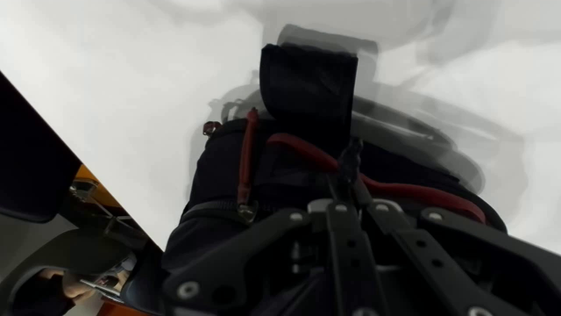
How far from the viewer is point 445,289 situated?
76mm

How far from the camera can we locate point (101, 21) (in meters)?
0.277

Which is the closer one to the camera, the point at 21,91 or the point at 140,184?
the point at 21,91

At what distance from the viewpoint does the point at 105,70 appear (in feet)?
1.060

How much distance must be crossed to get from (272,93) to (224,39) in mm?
63

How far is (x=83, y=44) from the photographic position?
0.303 meters

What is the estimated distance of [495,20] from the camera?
0.666 feet

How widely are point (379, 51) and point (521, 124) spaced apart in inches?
5.17

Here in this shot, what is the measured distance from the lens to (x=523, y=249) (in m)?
0.101

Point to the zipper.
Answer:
[219, 205]

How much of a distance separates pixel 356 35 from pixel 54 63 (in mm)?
309

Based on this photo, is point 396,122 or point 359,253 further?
point 396,122

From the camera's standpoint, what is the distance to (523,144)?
0.270 meters

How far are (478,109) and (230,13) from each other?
20.7cm

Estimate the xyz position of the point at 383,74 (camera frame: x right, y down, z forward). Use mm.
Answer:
(78, -66, 251)

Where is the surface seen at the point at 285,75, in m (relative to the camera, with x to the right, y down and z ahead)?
(0.001, -0.062, 0.237)

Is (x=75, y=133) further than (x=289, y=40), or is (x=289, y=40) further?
(x=75, y=133)

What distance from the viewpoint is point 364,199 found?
0.139 metres
